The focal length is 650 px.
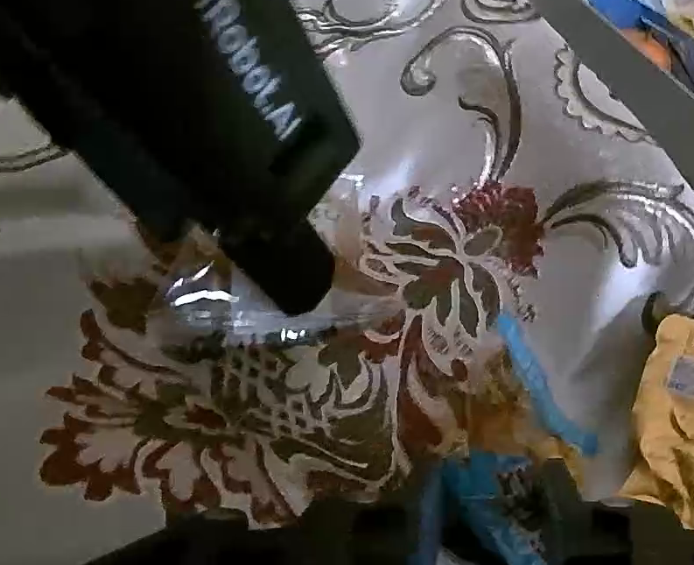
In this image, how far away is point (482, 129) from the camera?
253 mm

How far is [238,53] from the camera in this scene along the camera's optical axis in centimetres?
7.1

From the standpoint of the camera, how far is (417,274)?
0.236 metres

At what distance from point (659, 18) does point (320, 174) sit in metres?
0.399

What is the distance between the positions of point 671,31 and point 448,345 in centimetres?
31.3

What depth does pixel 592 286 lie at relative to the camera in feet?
0.733

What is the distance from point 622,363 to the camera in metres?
0.221

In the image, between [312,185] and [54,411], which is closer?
[312,185]

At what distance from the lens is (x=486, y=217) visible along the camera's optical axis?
245mm

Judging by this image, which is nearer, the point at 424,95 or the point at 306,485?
the point at 306,485

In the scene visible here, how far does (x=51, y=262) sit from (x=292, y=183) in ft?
0.404

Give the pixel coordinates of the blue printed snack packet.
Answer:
(498,525)

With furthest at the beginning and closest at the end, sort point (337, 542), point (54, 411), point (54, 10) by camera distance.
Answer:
point (54, 411) > point (337, 542) > point (54, 10)

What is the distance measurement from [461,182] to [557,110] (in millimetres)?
47

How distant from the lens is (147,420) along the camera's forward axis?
6.23 inches

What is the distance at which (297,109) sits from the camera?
3.20 inches

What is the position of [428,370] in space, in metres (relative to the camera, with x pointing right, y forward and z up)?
(0.027, 0.215, -0.029)

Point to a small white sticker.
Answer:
[687,378]

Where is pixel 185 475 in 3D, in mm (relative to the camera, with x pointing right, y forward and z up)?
(-39, 147, -44)
